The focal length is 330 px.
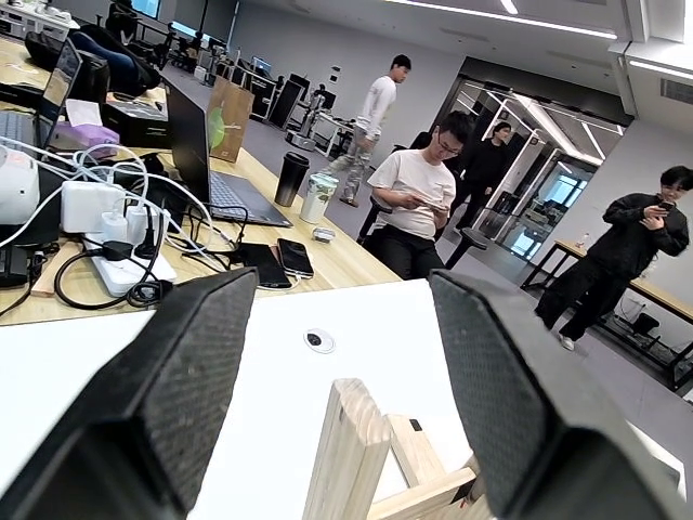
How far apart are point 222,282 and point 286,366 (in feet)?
1.42

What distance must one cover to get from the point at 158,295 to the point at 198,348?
0.49 m

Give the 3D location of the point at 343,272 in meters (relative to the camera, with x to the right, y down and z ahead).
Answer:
(-0.002, 0.010, 0.853)

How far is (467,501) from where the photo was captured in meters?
0.28

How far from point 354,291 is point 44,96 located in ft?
3.13

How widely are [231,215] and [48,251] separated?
40.2 cm

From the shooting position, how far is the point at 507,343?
0.199ft

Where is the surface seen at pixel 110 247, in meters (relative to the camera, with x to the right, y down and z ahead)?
(-0.349, -0.031, 0.492)

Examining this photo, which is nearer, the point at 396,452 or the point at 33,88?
the point at 396,452

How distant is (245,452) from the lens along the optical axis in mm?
353

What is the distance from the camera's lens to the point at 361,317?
2.262 feet

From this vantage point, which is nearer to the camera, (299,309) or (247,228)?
(299,309)

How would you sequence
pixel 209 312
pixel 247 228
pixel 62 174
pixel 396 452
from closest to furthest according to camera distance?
1. pixel 209 312
2. pixel 396 452
3. pixel 62 174
4. pixel 247 228

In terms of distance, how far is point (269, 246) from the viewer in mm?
784

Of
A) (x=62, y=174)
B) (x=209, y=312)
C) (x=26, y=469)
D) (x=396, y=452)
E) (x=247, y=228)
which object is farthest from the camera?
(x=247, y=228)

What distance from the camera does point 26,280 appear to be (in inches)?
16.68

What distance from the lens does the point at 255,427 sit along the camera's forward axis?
15.06 inches

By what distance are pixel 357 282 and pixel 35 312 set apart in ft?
1.98

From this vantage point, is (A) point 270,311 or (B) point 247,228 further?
(B) point 247,228

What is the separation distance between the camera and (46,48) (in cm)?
129.7

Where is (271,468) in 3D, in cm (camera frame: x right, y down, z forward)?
(-7.8, 21.3, 35.0)

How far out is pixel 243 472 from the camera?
1.097 ft

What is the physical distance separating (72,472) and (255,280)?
0.06 metres
